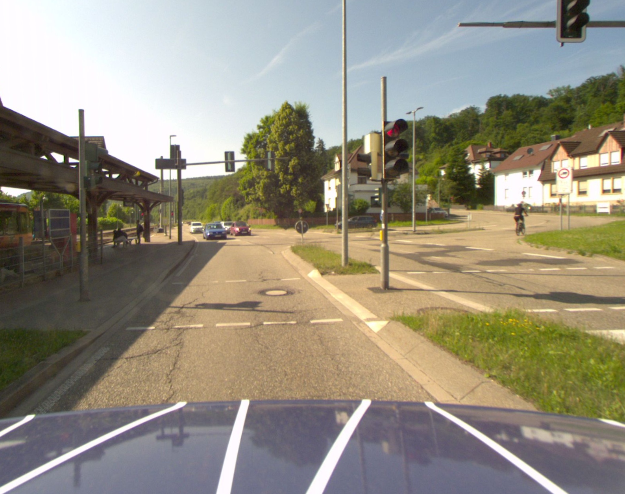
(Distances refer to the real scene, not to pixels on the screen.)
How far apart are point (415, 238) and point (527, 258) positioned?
12.5 m

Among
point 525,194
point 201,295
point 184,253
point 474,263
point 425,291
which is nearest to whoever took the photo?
point 201,295

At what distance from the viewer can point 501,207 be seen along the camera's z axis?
213ft

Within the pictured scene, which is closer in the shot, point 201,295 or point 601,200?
point 201,295

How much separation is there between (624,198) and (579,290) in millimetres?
48793

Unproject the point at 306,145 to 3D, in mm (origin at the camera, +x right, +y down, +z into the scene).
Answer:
(-1200, -13621, 47592)

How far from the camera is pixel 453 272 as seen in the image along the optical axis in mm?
11573

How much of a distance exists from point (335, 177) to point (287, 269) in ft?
151

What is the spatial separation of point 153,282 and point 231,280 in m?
2.14

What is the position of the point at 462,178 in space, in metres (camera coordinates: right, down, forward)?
(27.98, -13.48, 75.63)

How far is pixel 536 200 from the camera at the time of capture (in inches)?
2310

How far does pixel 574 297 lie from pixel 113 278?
11.4 meters

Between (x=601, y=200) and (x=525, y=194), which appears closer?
(x=601, y=200)

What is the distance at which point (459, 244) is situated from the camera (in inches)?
856

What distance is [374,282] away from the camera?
9735 millimetres

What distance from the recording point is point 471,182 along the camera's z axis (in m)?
76.6

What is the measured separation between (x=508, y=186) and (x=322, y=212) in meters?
31.8

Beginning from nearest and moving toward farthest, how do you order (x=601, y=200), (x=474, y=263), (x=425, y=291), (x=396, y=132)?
(x=396, y=132) < (x=425, y=291) < (x=474, y=263) < (x=601, y=200)

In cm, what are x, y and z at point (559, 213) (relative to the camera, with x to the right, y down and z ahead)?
(3090, -460, 5304)

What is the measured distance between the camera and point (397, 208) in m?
51.0

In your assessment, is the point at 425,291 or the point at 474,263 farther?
the point at 474,263

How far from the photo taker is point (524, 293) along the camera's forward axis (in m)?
8.78

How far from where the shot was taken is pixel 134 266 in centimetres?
1270
